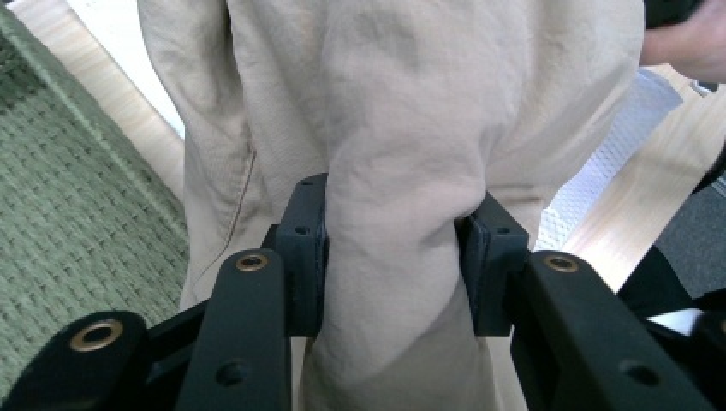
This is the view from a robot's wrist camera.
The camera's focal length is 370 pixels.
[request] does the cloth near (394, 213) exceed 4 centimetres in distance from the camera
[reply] Yes
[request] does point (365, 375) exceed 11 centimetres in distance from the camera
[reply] No
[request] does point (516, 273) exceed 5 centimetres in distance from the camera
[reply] Yes
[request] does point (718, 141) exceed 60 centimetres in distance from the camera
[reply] No
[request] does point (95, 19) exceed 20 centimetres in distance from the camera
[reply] Yes
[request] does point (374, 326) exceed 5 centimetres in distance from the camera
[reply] Yes
